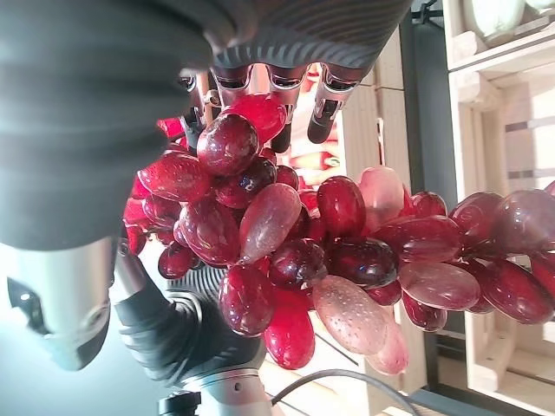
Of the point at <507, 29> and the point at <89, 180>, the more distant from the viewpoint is the point at <507, 29>.
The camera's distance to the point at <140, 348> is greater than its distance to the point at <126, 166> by 9.9 centimetres.
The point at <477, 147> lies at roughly 41.1 centimetres from the camera.
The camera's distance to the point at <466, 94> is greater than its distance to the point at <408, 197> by 23.8 centimetres.
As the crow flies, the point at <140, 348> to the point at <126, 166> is 13.2 centimetres.
